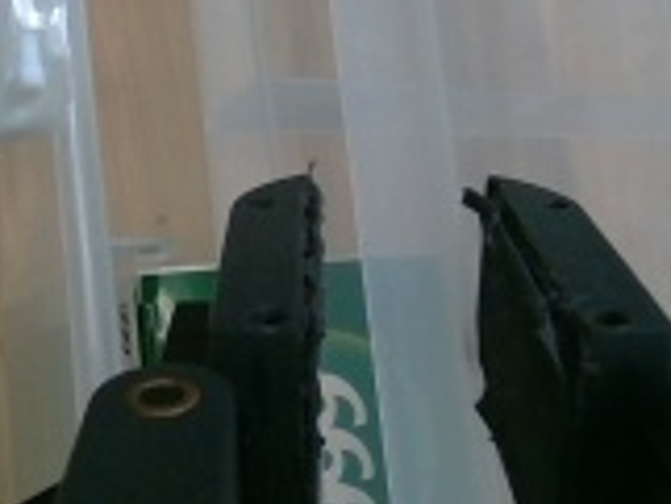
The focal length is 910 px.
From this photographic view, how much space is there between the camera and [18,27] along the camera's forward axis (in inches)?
6.20

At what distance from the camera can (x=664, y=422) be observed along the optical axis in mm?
72

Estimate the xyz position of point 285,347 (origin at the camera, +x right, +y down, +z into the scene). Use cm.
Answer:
(-0.4, 0.8, 7.8)

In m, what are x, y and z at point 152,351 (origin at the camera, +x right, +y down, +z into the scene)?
(-0.037, 0.020, 0.181)

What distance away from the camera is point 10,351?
240 mm

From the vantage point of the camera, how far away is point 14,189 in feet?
0.802

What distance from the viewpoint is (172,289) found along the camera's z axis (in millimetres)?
183

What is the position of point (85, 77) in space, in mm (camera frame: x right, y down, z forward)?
(-45, -31, 160)

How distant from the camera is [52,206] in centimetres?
16.1

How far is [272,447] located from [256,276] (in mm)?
16

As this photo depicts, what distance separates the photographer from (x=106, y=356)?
0.496 feet

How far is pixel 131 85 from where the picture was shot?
270 mm

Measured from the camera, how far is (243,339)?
7.7 centimetres
